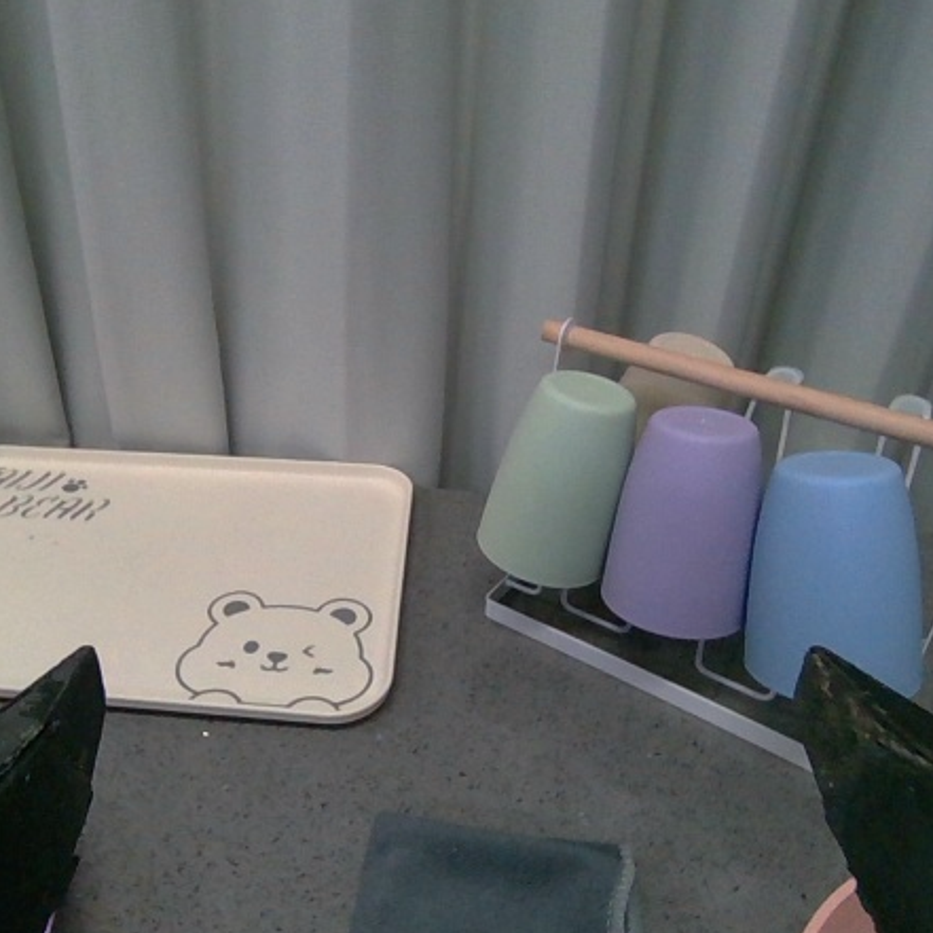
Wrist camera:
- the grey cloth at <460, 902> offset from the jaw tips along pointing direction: 14.5 centimeters
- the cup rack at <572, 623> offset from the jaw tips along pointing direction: 33.6 centimeters
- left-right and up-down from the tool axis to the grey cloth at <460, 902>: 3.2 centimeters to the right, then 26.8 centimeters down
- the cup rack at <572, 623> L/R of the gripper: right
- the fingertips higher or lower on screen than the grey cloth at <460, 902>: higher
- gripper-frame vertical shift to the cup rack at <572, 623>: 27.1 centimeters down
